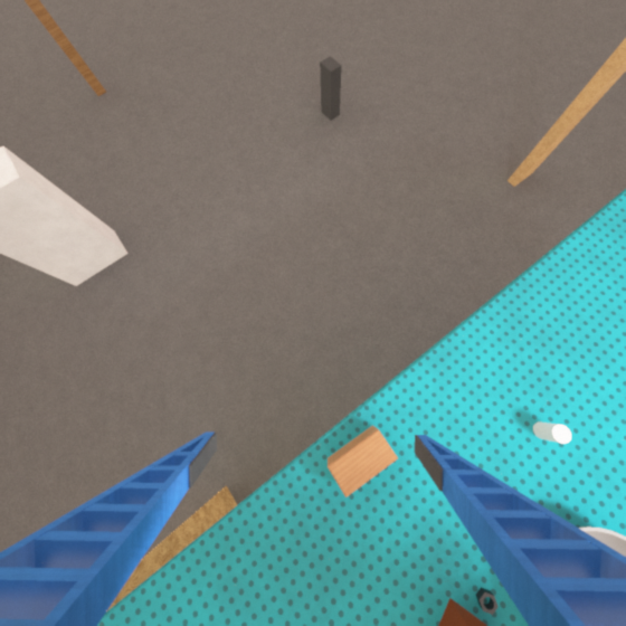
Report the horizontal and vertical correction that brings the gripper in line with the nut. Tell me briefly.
Roughly 0.18 meters to the right and 0.24 meters down.
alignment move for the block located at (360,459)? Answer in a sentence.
Move 0.05 meters to the right and 0.10 meters down.
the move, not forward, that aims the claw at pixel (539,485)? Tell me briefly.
0.26 meters to the right and 0.14 meters down, roughly.
